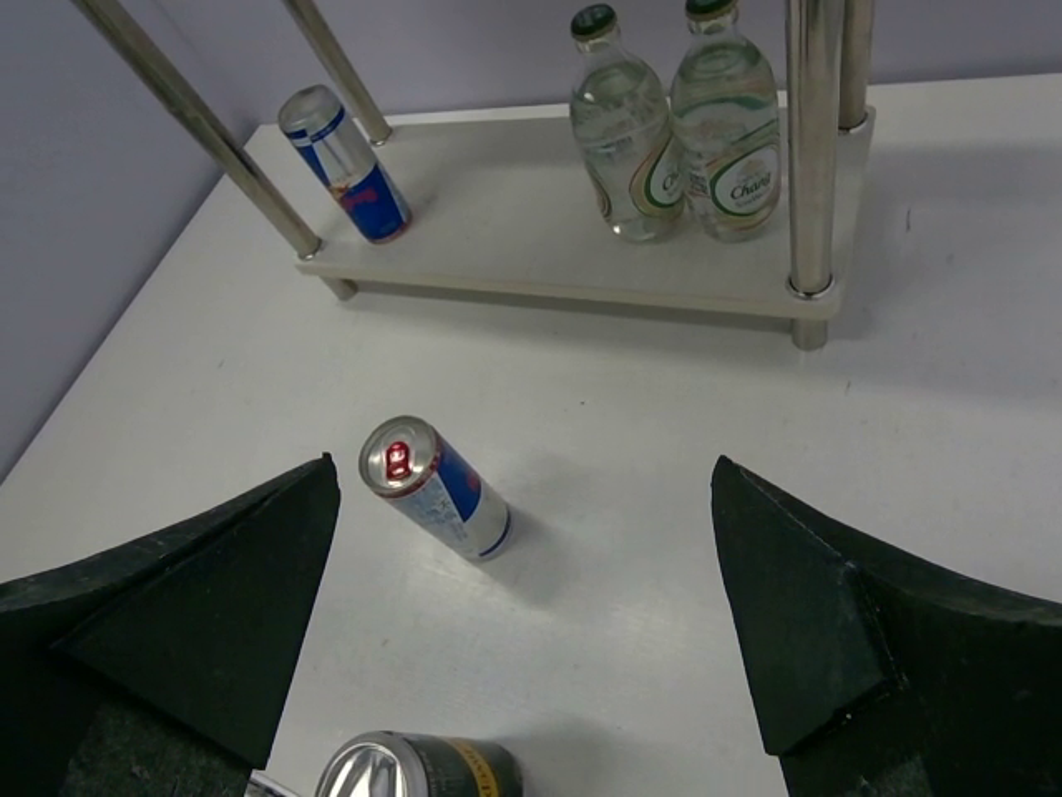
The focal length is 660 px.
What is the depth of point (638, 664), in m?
0.41
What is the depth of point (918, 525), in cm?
39.4
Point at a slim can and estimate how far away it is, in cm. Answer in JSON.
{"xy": [440, 488], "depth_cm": 38.8}
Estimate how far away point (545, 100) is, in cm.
73.8
